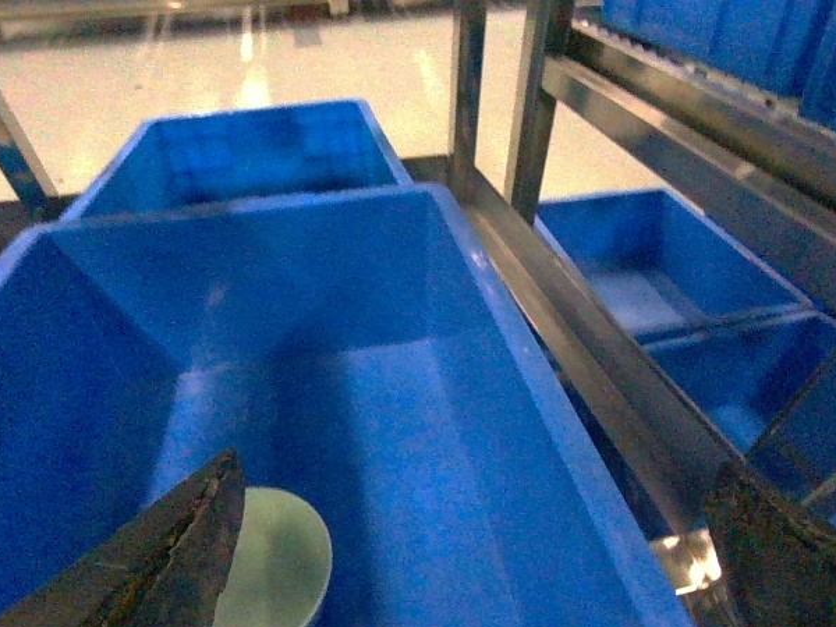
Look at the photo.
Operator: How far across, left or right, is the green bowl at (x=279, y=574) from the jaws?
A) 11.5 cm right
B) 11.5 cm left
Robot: B
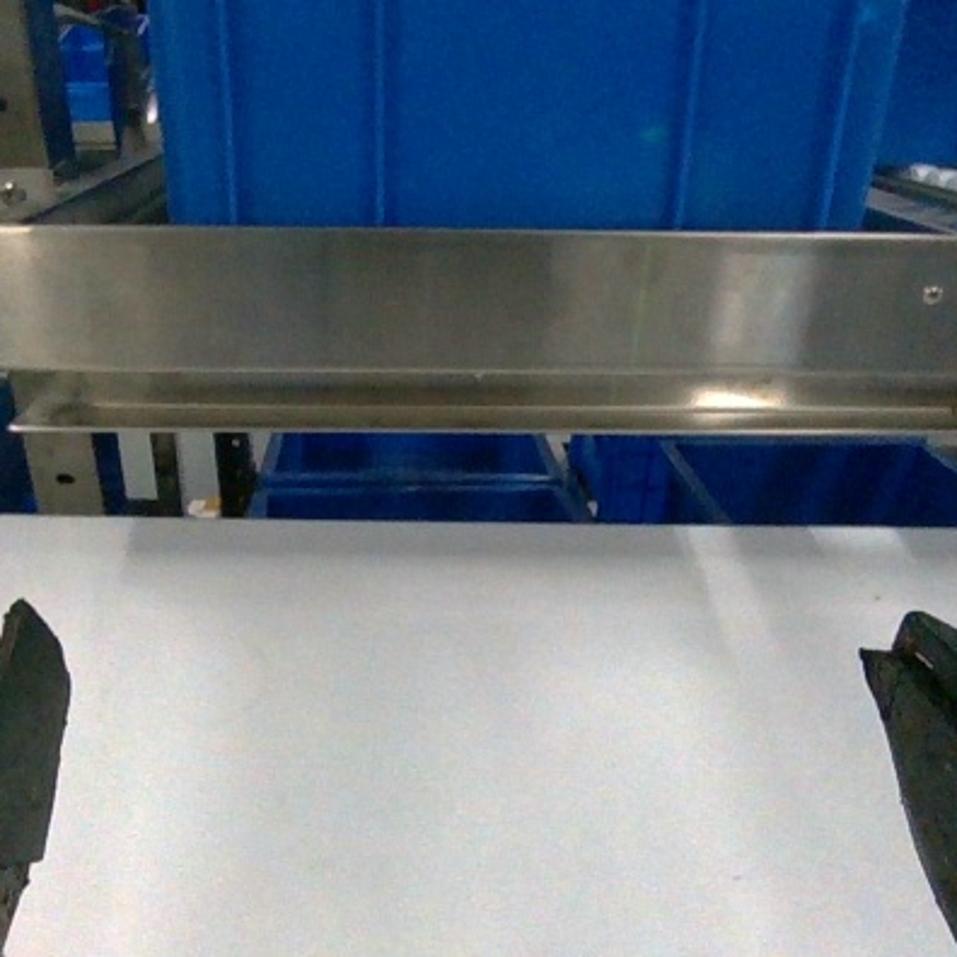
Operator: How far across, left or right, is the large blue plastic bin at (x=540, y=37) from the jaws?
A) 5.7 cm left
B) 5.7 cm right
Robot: B
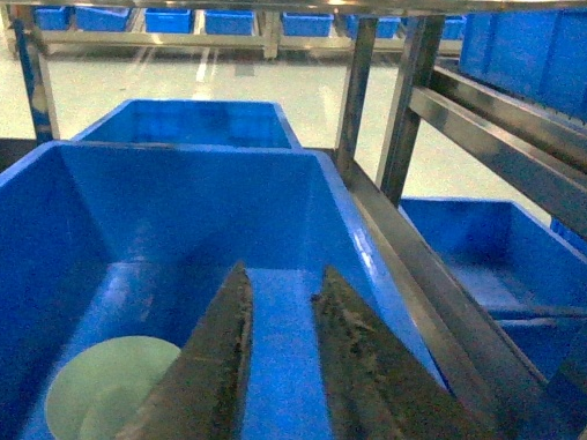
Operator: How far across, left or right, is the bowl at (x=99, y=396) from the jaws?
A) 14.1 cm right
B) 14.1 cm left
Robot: B
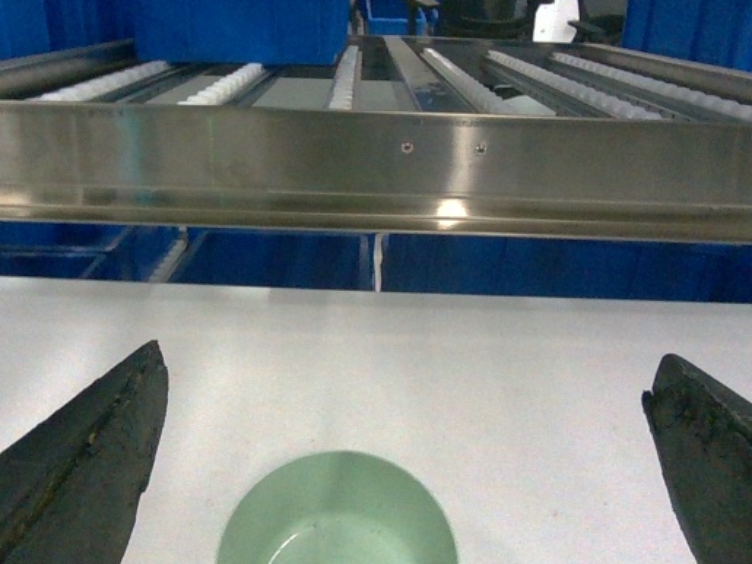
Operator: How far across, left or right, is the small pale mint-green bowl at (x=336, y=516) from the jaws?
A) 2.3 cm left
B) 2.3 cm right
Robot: A
